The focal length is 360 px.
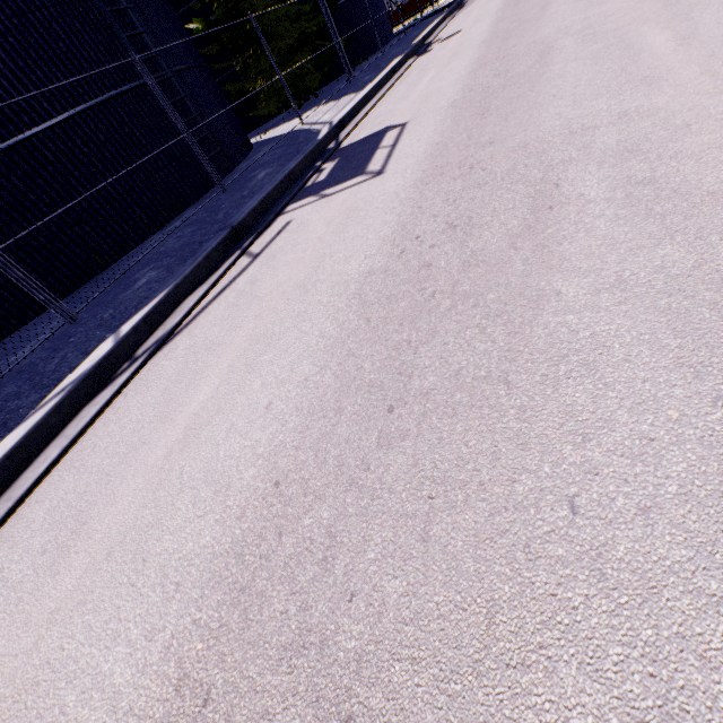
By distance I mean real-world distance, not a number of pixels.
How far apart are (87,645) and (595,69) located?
6.94 m

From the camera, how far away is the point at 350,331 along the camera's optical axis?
2752 mm

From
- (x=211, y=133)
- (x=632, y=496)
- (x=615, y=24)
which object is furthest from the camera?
(x=211, y=133)

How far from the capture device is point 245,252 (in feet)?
17.8

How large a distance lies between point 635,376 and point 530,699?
4.12 feet

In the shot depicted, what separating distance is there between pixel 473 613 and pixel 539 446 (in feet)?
2.27

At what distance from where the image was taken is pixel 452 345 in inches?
85.7

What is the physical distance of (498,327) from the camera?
6.93 ft

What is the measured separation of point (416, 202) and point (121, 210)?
9169mm

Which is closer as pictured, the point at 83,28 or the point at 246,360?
the point at 246,360

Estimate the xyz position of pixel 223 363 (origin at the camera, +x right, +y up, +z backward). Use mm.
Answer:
(-1264, -15, -3301)

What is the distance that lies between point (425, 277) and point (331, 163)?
547cm

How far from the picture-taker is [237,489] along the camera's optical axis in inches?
83.7

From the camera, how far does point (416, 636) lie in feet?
4.15

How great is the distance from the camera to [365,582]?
4.80 feet

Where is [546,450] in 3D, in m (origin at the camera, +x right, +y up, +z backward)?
(0.77, -0.37, -1.51)

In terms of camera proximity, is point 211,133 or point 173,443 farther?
point 211,133

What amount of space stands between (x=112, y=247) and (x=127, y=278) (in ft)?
9.81

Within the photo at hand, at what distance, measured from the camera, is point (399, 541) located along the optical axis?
4.97 ft

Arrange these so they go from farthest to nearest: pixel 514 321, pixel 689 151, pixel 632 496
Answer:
1. pixel 689 151
2. pixel 514 321
3. pixel 632 496

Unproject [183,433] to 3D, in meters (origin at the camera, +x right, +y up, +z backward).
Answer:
(-1.37, -0.55, -2.79)

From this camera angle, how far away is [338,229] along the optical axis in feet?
14.4

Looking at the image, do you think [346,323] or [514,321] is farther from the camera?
[346,323]
